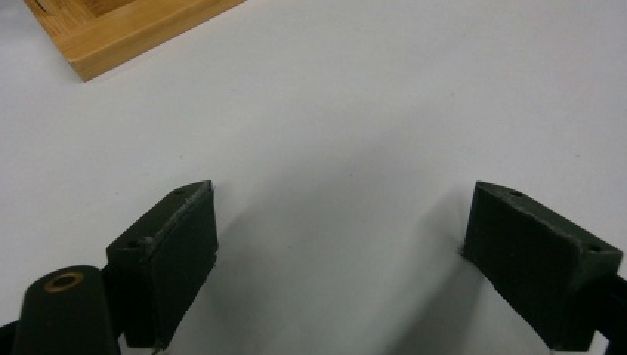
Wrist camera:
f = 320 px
The spot at (296, 256) and the spot at (539, 213): which of them is farther from the lens?
My answer is the spot at (296, 256).
ok so the spot at (82, 49) and the spot at (423, 28), which one is further away from the camera in this shot
The spot at (423, 28) is the more distant one.
Given the spot at (411, 59) and the spot at (524, 212), return the one closer to the camera.
The spot at (524, 212), by the look of it.
Give the 3D distance separating the spot at (411, 59) and the spot at (423, 28).
~2.3 cm
Checking: how far is the spot at (539, 213) from the spot at (82, 49)?
Around 16.9 cm, point to point.
Can you tell how far the spot at (27, 265) is from the camera?
10.0 cm.
